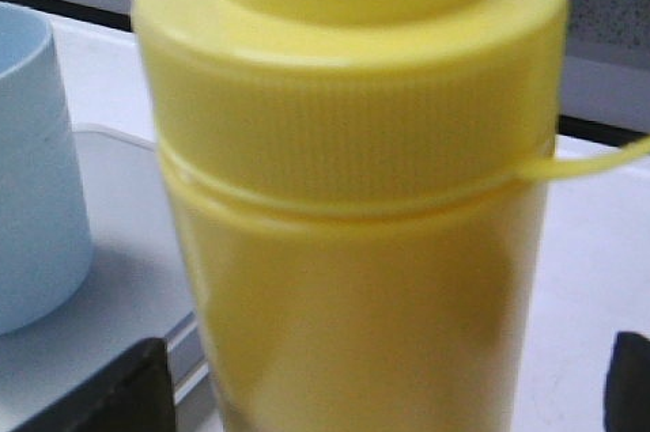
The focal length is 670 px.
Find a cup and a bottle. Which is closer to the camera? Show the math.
Cup: pixel (26, 249), depth ≈ 19.6 cm
Bottle: pixel (352, 49), depth ≈ 7.8 cm
Compare the depths: 7.8 < 19.6
Answer: bottle
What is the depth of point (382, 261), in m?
0.092
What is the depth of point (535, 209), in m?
0.114
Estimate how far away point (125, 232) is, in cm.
25.4
